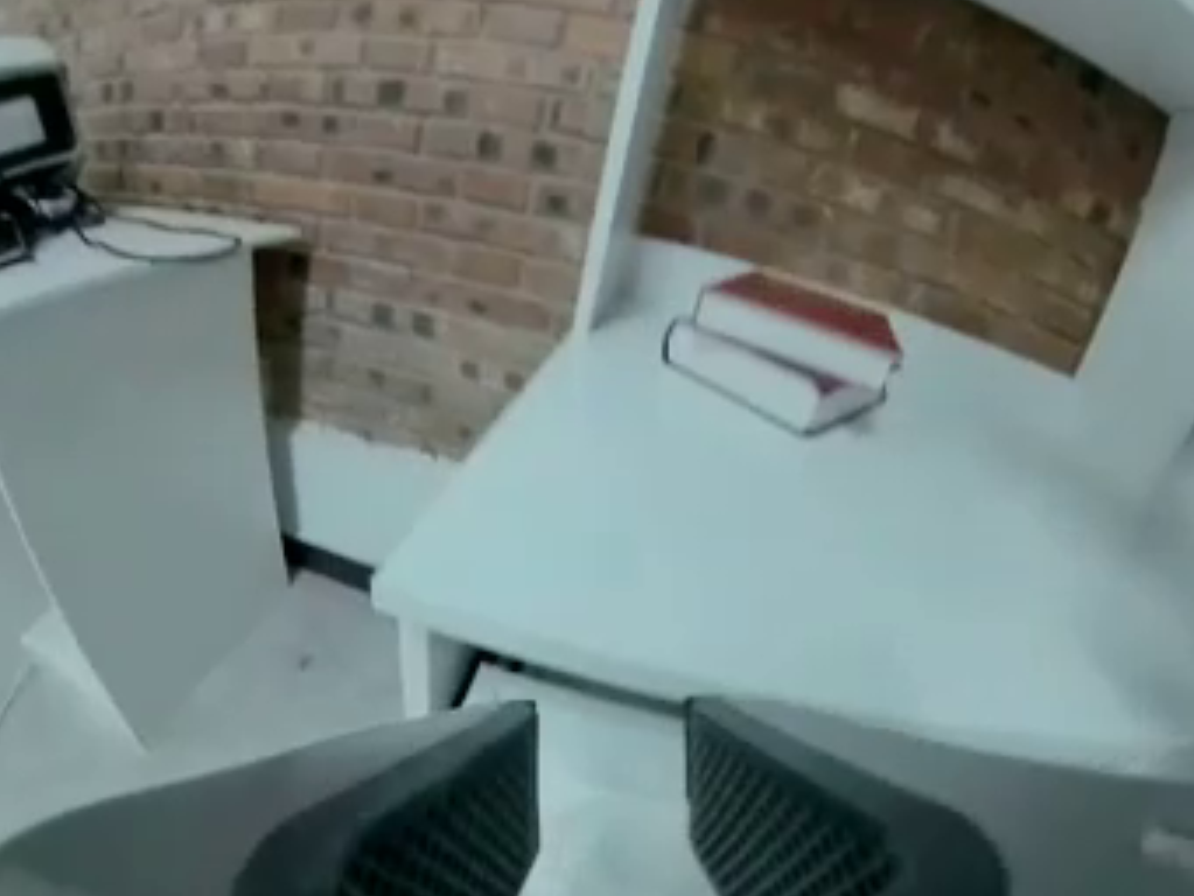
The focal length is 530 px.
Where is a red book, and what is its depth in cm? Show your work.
Location: (796, 323)
Endpoints: (700, 292), (896, 357)
Size in pixels = √((896 − 700)² + (357 − 292)²) = 206 px
Physical size ≈ 16.1 cm
Distance from the camera = focal length × physical size ÷ size in pixels = 530 × 16.1 ÷ 206 = 41.4 cm
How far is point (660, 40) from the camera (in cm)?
41.4
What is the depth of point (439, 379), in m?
0.878
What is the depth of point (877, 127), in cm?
60.4
